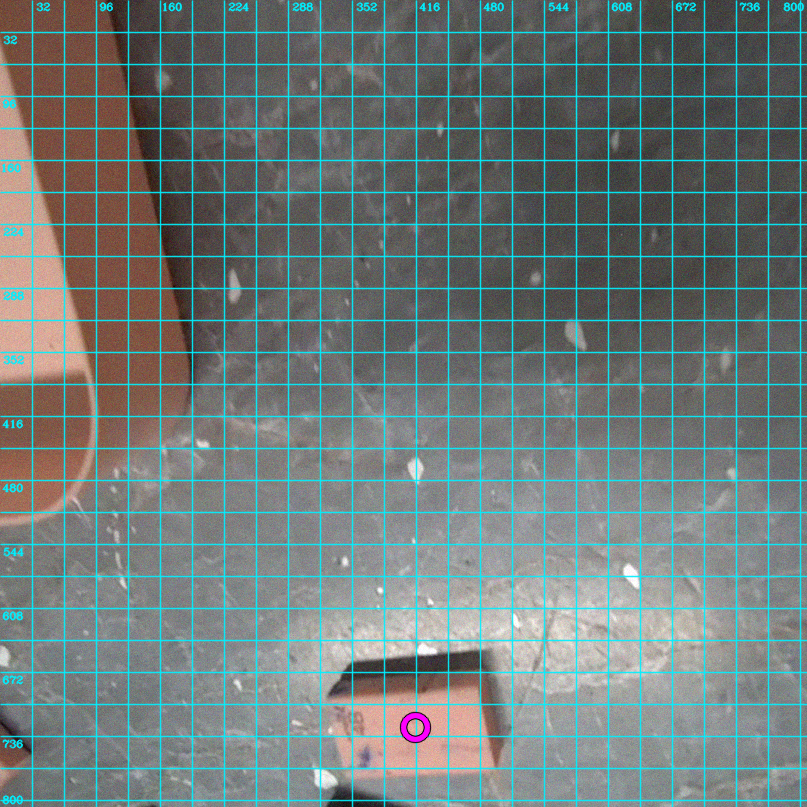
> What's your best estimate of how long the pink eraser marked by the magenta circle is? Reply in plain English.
I'd put the pink eraser marked by the magenta circle at 47 mm.
